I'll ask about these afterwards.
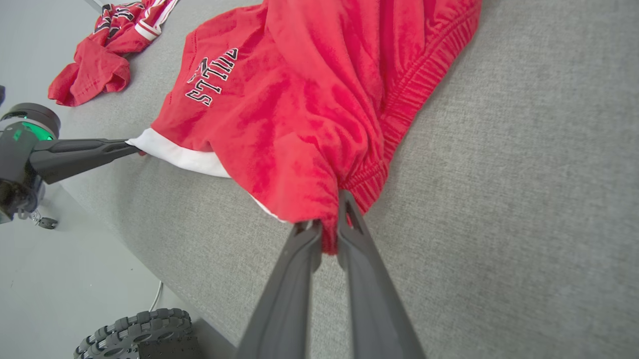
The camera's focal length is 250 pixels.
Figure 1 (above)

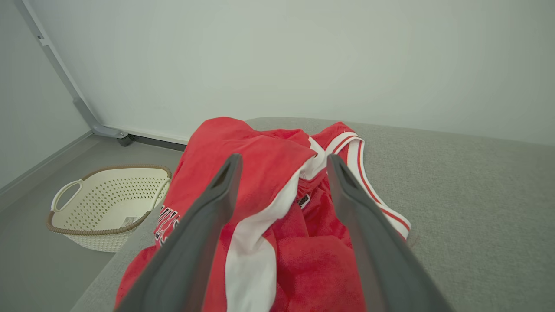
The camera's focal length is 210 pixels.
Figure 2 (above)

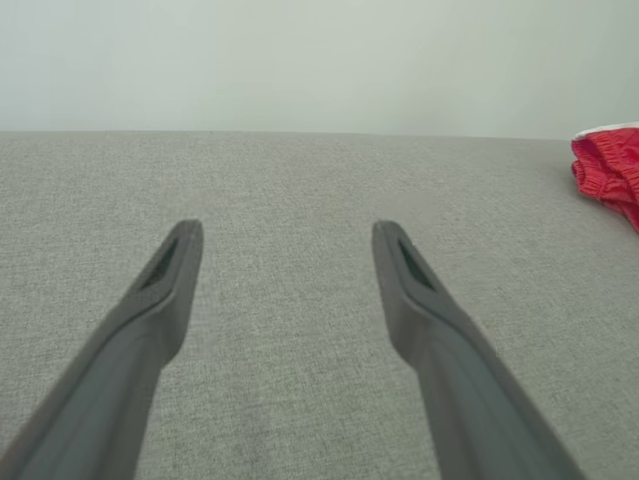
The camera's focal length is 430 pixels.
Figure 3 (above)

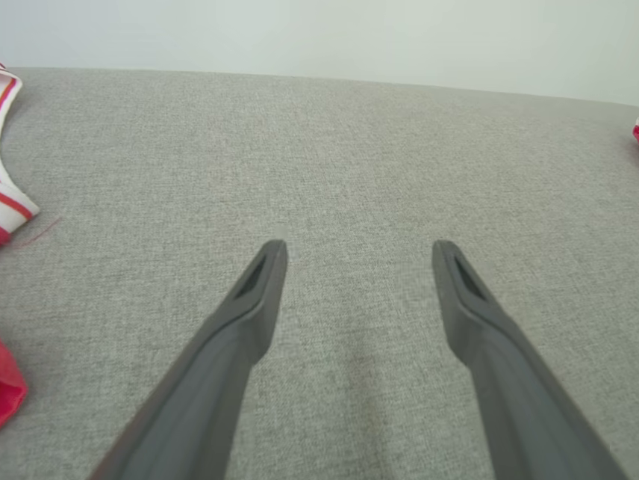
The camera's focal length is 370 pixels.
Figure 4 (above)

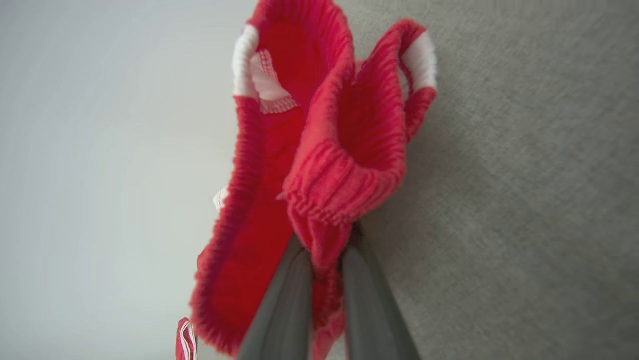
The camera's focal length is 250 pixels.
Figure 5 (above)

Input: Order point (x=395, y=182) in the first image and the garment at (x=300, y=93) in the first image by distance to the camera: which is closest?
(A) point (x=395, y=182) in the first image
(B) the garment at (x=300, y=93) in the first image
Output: (A)
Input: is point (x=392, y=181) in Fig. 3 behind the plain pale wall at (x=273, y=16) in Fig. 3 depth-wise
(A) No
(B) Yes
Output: (A)
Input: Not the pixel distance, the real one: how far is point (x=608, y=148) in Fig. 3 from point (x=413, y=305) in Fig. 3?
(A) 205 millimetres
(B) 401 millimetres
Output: (B)
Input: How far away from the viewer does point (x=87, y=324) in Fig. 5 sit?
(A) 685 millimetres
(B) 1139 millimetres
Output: (A)
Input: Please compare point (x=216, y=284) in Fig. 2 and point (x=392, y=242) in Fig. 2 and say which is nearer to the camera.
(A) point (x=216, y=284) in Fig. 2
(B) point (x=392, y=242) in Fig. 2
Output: (B)
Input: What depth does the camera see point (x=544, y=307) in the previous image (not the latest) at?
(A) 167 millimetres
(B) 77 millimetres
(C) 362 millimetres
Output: (A)
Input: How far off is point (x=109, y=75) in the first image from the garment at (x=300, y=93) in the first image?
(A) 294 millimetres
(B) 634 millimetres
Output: (A)
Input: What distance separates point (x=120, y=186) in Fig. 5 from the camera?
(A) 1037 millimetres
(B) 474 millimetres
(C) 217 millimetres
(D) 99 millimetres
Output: (B)
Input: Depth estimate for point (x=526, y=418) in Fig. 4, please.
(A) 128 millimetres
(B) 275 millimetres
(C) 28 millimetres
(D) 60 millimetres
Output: (D)
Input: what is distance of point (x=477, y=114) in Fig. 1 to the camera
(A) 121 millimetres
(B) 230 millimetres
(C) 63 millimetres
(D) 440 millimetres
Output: (A)
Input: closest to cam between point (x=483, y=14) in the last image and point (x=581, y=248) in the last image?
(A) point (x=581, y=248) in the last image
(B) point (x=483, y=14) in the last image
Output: (A)
